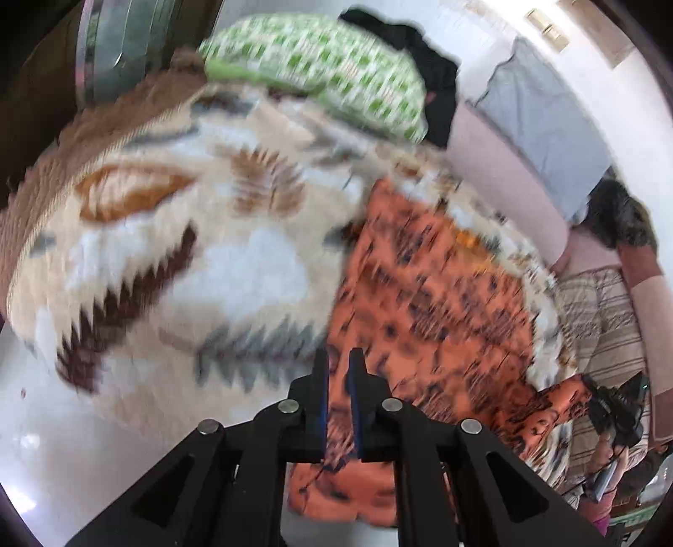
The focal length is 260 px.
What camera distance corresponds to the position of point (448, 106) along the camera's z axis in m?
0.515

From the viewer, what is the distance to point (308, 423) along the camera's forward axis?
0.074 metres

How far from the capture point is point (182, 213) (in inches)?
9.40

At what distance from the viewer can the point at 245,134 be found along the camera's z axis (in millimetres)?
345

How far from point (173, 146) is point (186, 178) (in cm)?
8.1

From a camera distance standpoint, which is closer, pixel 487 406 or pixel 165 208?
pixel 165 208

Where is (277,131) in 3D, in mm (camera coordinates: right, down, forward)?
(-100, -276, 381)

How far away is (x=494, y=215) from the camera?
0.645 m

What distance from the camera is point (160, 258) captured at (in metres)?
0.211

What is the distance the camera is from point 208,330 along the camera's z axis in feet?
0.692

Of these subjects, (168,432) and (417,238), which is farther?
(417,238)

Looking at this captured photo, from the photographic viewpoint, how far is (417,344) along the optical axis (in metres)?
0.303

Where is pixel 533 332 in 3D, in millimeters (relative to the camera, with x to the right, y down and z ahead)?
(510, 111, 513)

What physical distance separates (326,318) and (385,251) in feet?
0.380

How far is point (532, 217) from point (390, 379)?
75.7cm

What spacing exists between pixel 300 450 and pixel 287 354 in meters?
0.172

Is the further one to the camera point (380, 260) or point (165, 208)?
point (380, 260)

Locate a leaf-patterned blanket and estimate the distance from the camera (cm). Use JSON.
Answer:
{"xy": [176, 253], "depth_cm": 22.2}
